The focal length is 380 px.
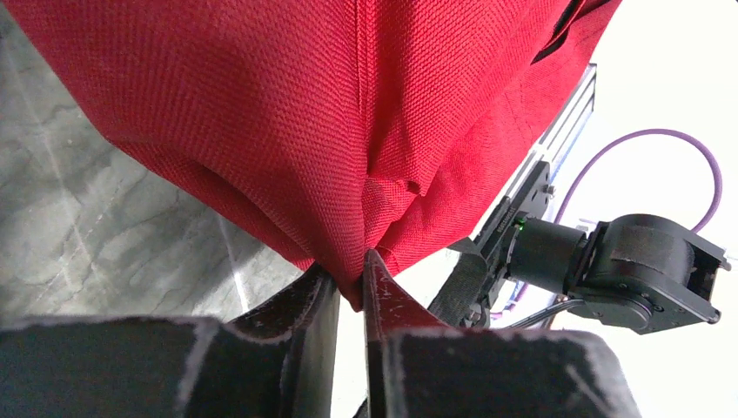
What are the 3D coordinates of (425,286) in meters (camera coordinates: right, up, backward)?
(0.041, -0.054, -0.273)

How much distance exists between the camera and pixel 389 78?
0.395 ft

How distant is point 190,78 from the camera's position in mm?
79

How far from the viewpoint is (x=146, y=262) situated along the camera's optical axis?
0.120 metres

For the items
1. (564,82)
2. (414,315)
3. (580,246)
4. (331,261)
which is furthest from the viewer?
(580,246)

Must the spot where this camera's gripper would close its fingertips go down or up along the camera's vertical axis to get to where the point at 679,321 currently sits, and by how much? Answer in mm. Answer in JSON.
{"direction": "down", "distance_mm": 62}

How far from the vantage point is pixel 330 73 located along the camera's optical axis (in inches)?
3.53

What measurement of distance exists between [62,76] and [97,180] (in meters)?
0.029

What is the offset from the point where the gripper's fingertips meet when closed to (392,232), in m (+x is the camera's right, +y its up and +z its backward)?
(0.018, 0.007, -0.026)

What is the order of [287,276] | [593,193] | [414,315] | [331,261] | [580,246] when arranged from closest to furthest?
[414,315]
[331,261]
[287,276]
[580,246]
[593,193]

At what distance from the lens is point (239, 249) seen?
146mm

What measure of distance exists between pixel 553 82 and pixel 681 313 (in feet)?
0.615

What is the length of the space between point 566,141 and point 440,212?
0.362m

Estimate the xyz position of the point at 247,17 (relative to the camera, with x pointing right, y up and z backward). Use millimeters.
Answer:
(-24, 38, -74)

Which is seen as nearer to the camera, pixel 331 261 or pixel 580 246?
pixel 331 261

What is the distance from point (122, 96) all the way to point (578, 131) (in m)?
0.538

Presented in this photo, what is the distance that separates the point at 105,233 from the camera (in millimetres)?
109

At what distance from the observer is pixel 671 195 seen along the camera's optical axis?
540mm

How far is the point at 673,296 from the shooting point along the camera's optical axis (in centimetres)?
26.1

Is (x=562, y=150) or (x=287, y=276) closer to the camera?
(x=287, y=276)

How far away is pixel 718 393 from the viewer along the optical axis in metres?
0.608

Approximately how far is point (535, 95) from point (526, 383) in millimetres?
271

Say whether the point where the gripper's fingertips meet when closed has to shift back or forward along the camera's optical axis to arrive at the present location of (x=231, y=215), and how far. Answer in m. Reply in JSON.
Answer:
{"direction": "back", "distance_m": 0.034}

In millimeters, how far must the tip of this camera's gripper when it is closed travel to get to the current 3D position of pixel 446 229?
66

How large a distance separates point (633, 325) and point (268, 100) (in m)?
0.320

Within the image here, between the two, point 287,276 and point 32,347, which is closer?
point 32,347

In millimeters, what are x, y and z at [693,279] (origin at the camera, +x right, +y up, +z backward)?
(242, -51, -276)
